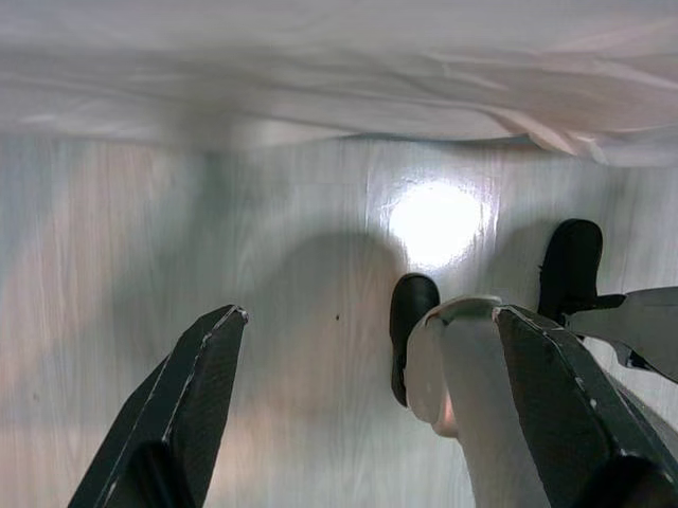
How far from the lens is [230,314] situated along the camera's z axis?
0.100 m

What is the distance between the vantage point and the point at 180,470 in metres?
0.070

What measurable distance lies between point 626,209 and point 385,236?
1.071 ft

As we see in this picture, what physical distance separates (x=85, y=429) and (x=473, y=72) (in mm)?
697

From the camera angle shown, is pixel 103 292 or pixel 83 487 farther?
pixel 103 292

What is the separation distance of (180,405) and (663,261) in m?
0.690

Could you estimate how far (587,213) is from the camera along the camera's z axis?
57.6 centimetres

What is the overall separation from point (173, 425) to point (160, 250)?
56.9 cm

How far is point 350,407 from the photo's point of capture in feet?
2.012

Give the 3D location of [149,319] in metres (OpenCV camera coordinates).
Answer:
(-0.270, 0.094, 0.603)

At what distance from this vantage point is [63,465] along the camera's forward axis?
0.633 m

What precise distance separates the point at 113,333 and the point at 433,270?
45.8 centimetres

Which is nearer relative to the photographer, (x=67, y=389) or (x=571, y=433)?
(x=571, y=433)

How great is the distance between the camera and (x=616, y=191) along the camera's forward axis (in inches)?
22.54

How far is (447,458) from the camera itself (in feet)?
2.030

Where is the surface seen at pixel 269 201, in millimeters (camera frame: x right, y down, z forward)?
(-98, -69, 581)

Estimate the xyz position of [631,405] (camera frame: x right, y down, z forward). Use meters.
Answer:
(0.050, 0.026, 0.074)

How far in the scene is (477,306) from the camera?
326 mm

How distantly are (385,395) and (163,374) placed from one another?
0.568 meters

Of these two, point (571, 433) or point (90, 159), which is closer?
point (571, 433)

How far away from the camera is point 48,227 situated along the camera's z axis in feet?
1.937
